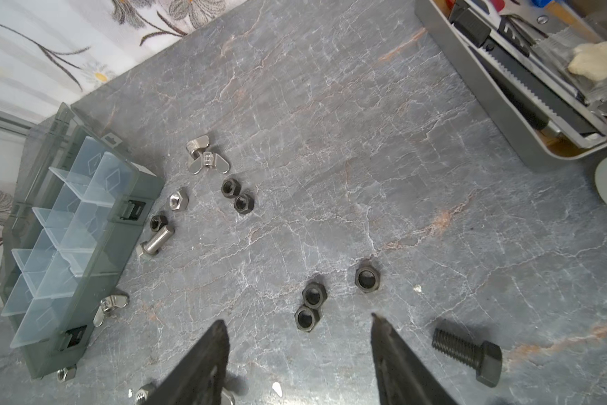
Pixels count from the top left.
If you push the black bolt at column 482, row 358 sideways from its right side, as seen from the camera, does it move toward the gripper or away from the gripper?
Toward the gripper.
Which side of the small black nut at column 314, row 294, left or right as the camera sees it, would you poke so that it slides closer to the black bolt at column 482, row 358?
Left.
